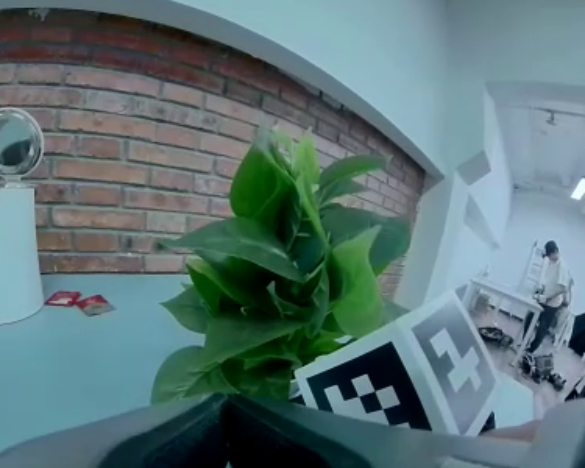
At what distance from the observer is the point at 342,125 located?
933 millimetres

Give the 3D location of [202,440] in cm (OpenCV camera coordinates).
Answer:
(-2.9, 7.6, 6.1)

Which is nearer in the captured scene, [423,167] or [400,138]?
[400,138]

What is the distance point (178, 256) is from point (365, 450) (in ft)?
2.060

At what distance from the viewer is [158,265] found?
21.70 inches

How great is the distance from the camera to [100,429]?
0.042 meters

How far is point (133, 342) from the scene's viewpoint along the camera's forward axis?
0.254 metres

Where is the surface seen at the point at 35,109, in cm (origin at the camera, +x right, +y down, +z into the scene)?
(-52.3, -31.9, 30.6)

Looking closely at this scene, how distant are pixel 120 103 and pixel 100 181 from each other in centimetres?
19.6

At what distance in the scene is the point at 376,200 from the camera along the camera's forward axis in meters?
1.174

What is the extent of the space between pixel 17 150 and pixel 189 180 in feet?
1.306

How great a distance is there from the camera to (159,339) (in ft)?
0.930

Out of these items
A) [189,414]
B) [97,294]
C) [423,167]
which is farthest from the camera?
[423,167]

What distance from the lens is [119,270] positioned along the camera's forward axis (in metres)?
0.480

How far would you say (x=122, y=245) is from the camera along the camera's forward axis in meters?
0.482

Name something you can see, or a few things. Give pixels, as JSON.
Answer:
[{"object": "plant", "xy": [283, 276]}]

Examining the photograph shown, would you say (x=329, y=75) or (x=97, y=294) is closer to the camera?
(x=97, y=294)

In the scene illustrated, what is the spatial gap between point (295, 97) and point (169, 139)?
0.446m
